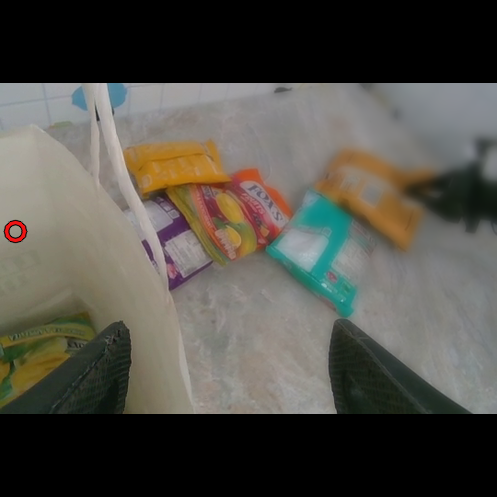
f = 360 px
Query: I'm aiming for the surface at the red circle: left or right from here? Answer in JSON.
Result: {"estimate": "left"}
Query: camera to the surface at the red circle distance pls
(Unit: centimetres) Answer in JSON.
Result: {"estimate_cm": 26.7}
